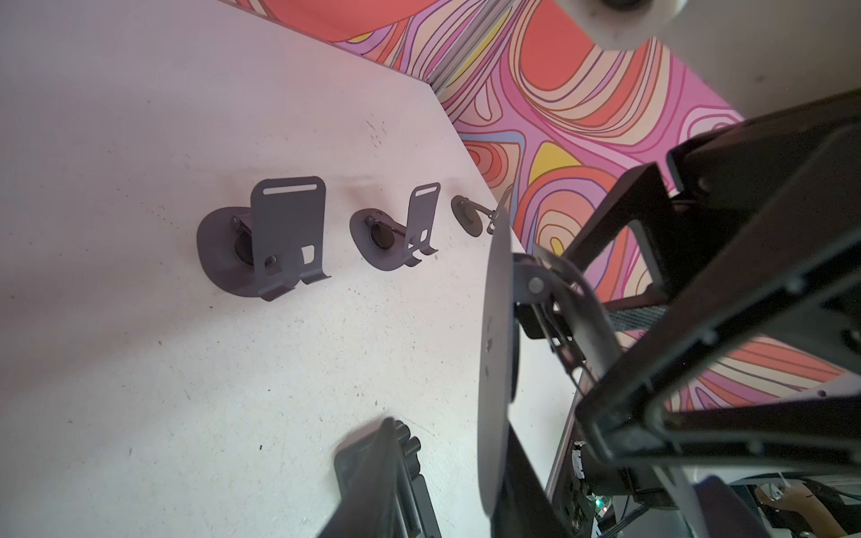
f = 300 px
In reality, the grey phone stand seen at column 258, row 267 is ninety-eight millimetres wide.
